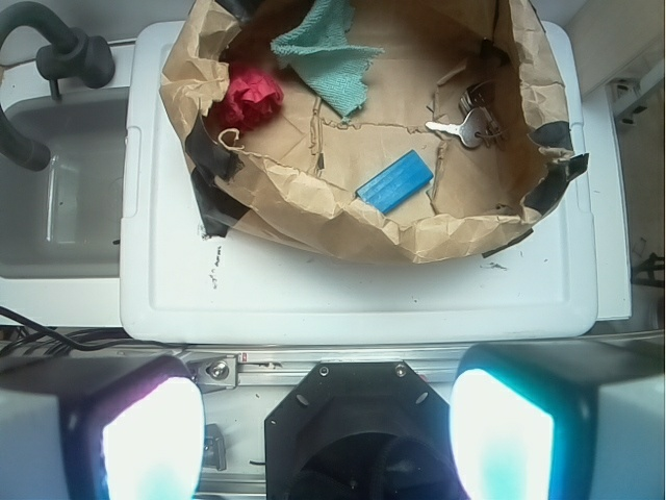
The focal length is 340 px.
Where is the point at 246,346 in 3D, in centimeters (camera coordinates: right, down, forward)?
(-5.8, 7.5, 28.3)

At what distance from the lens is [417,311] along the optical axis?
28.2 cm

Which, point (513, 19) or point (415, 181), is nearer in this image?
point (513, 19)

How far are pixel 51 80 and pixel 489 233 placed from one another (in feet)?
1.239

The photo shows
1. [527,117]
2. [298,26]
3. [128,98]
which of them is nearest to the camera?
[527,117]

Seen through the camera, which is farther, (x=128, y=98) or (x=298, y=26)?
(x=128, y=98)

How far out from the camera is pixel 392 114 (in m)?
0.299

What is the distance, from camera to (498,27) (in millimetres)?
247

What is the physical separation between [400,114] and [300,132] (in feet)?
0.293

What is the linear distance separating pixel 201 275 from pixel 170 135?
12.7cm

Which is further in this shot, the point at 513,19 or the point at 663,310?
the point at 663,310

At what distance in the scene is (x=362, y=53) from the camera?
270 millimetres

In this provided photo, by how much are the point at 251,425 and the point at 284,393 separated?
0.039 metres

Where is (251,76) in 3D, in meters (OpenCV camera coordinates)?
(-0.049, -0.135, 0.255)

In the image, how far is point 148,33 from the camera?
305mm

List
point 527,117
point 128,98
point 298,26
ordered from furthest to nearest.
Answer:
point 128,98
point 298,26
point 527,117

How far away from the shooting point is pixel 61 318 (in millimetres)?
290

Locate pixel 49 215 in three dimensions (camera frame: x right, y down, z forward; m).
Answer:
(-0.244, -0.036, 0.298)

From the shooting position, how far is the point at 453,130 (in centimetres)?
29.2

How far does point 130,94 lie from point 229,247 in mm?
170

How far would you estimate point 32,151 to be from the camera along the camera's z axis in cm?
27.9

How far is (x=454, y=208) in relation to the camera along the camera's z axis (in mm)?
289

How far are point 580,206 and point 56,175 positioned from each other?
0.472 meters
